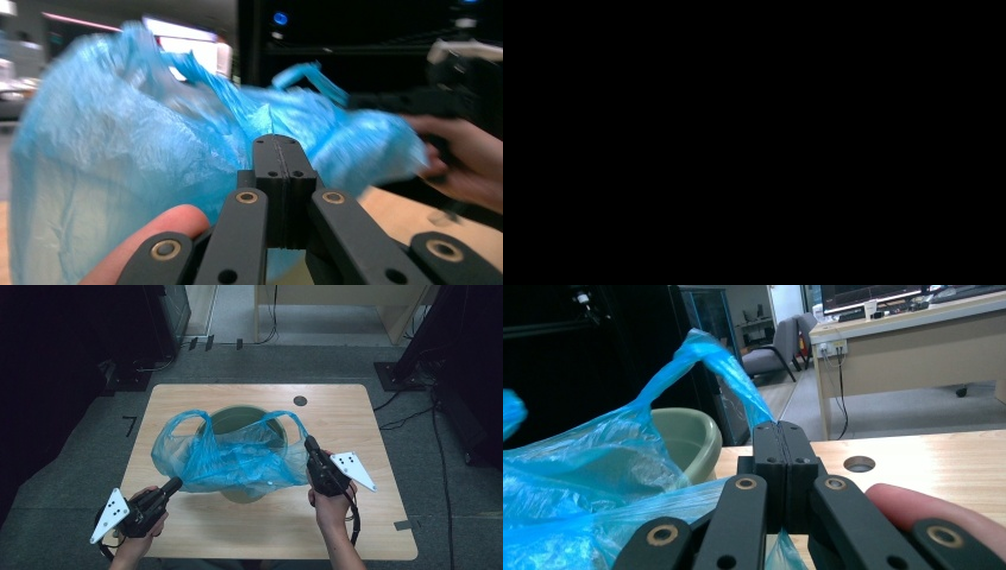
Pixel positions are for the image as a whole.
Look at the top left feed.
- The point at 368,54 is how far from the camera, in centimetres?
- Roughly 124.1 cm from the viewpoint.
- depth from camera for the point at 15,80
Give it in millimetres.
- The camera is 3085 mm from the point at 15,80.
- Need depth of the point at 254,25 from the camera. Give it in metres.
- 1.629 m.
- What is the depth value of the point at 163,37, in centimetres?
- Roughly 216.3 cm.
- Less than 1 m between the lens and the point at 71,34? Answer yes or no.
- No.
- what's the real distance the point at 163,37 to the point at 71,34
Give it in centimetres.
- That's roughly 68.5 cm.
